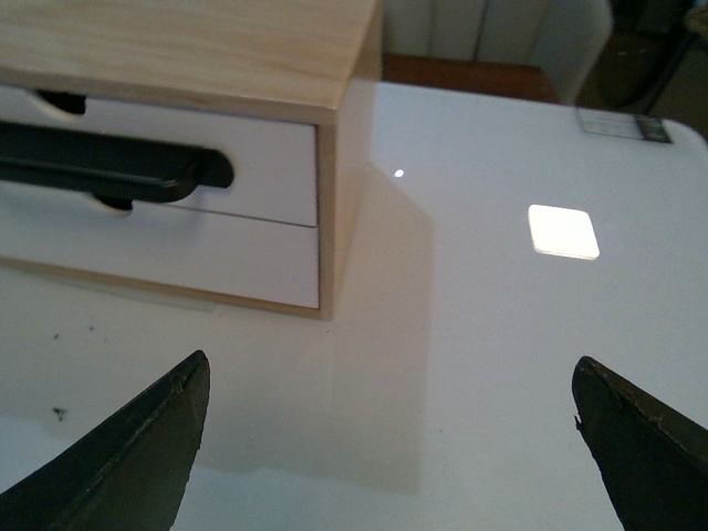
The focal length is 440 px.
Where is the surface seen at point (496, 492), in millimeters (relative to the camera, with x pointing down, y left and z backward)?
(166, -106, -326)

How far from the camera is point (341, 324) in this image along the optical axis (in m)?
0.411

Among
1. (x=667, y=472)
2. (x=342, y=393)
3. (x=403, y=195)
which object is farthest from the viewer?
(x=403, y=195)

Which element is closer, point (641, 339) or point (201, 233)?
point (201, 233)

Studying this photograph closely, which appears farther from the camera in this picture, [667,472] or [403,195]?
[403,195]

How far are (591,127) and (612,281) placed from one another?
317 mm

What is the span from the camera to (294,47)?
0.288m

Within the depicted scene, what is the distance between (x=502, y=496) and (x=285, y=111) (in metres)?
0.307

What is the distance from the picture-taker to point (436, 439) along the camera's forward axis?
35.0 centimetres

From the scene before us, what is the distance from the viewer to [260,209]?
0.303 m

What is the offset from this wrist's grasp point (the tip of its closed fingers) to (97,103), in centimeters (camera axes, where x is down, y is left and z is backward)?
(-12.3, 16.2, -16.2)

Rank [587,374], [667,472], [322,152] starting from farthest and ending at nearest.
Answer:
[322,152] → [587,374] → [667,472]

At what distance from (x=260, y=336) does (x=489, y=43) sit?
0.965 meters

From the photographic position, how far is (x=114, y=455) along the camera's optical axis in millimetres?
68

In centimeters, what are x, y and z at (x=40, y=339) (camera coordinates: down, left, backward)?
(6.0, 27.5, -38.2)

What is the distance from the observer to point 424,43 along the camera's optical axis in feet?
3.355

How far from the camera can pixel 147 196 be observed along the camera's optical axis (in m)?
0.267

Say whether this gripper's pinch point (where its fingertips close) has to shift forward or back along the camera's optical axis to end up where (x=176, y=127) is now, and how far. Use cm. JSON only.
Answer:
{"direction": "forward", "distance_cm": 16.5}

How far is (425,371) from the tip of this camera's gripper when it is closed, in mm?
301

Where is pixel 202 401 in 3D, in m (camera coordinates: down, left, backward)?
(0.029, 0.034, -0.098)

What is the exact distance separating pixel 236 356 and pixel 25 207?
0.663 ft

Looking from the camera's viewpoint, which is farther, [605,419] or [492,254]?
[492,254]

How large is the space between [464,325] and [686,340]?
22.1 cm

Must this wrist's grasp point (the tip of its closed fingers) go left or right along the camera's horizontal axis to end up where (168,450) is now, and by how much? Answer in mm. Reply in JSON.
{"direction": "left", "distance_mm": 42}

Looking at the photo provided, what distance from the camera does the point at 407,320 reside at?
421mm

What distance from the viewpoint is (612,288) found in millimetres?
467

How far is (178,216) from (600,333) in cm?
39.6
